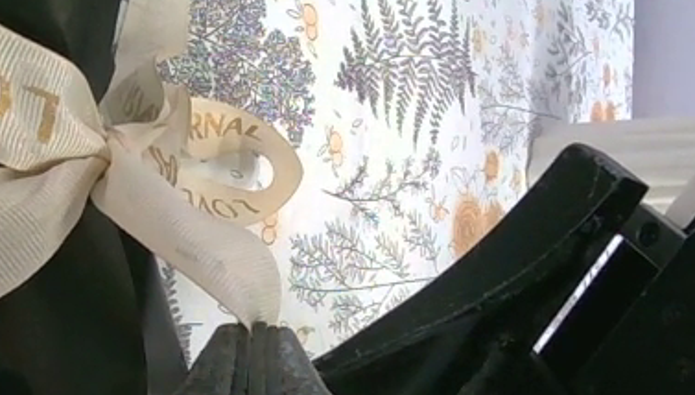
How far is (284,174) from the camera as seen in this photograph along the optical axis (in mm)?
334

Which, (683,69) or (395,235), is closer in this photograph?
(395,235)

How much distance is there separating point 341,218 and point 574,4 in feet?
1.263

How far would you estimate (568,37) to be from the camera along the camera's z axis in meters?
0.665

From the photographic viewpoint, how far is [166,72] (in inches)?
11.42

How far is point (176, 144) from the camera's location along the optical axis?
20.6 centimetres

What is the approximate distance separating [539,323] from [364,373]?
1.68 inches

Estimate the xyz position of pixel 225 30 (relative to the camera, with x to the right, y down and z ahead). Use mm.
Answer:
(-49, -66, 317)

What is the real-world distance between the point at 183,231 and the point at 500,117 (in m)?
0.422

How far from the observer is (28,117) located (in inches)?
5.96

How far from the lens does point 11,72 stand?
14.9cm

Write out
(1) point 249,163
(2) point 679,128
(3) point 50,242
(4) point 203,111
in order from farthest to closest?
(2) point 679,128, (1) point 249,163, (4) point 203,111, (3) point 50,242

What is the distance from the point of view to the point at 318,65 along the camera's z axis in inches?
14.61

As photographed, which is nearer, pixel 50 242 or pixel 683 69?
pixel 50 242

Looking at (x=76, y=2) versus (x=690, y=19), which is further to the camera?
(x=690, y=19)

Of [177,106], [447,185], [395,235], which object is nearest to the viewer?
[177,106]

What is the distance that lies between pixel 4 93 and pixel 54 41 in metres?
0.015

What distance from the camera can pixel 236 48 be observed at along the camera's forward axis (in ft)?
1.059

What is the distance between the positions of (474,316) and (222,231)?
0.063 m

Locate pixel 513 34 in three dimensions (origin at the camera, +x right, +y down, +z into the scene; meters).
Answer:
(0.112, -0.112, 0.567)

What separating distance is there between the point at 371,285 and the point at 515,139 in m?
0.209

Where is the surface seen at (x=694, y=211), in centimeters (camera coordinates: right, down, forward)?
(7.7, 0.3, 18.6)

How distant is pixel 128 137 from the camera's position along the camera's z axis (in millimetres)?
176
